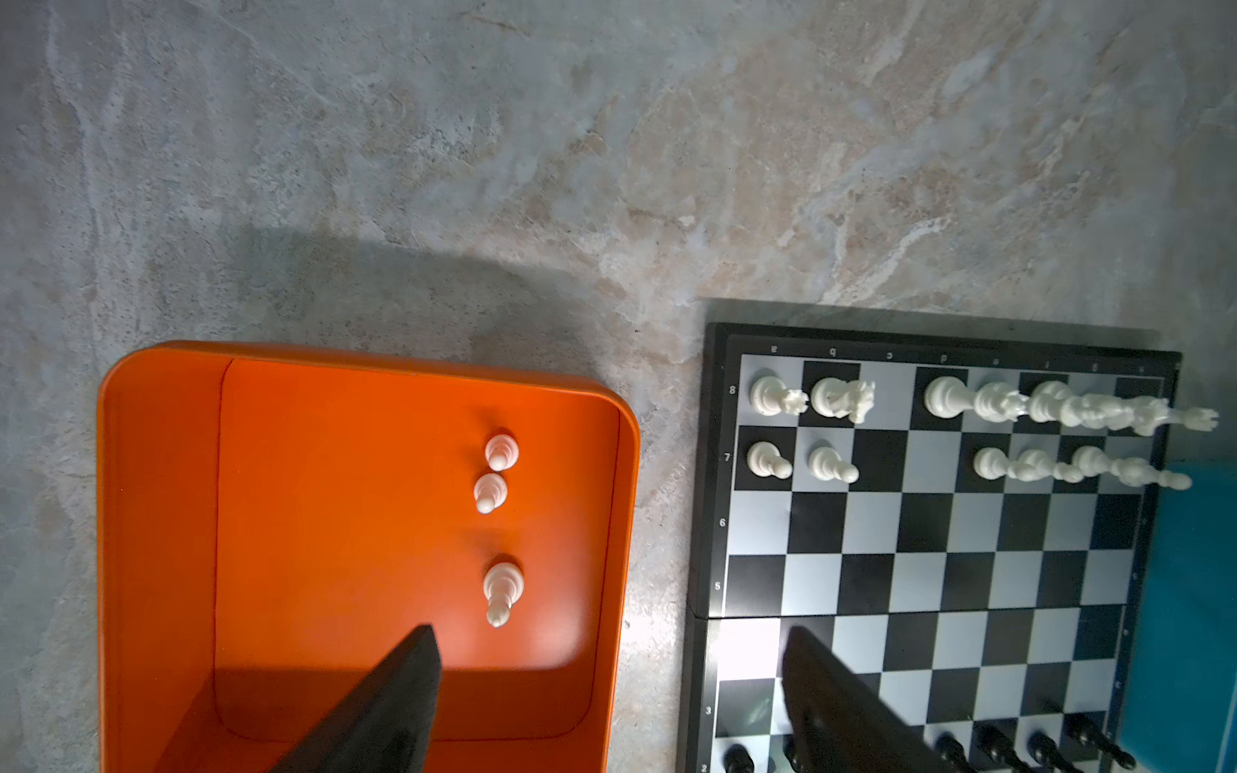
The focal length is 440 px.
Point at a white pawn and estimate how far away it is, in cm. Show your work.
Location: (826, 465)
Edges: (809, 462), (856, 467)
Span in the image = √((856 - 809)² + (467 - 462)²) = 47 px
Real span ≈ 2.2 cm
Distance = focal length × real span / span in the image = 440 × 2.2 / 47 = 20.6 cm
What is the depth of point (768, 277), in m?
0.229
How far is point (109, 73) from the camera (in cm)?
18.2
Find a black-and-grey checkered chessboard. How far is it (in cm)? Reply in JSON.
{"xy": [955, 581], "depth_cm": 24.3}
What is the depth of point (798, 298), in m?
0.232
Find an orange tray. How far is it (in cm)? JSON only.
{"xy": [294, 533], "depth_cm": 20.8}
